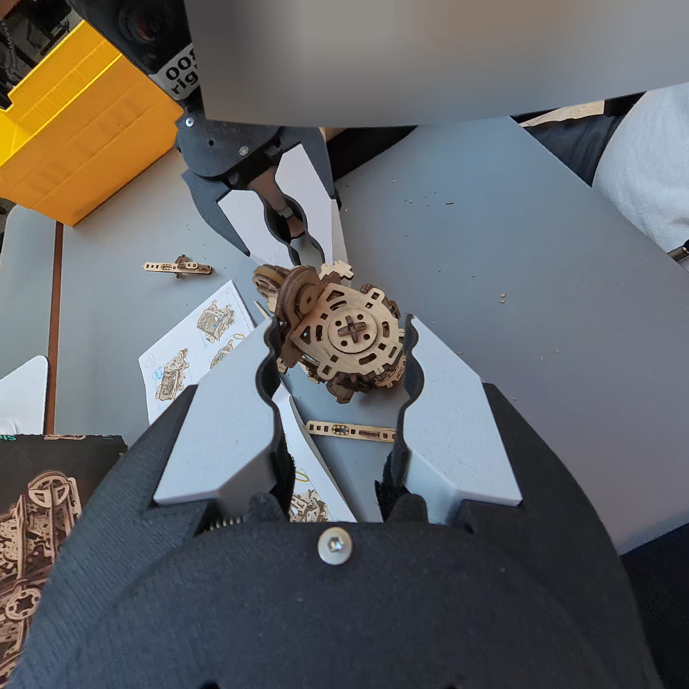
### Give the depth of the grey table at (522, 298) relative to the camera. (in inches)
Roughly 8.0 in.

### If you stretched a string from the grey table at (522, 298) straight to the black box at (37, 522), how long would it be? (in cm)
Roughly 38.6 cm.

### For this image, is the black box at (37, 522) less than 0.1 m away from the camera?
No.

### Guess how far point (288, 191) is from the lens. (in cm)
Roughly 17.9 cm.

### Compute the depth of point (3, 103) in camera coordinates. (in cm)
Roughly 259.1 cm.

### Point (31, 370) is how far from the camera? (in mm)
Roughly 391 mm.

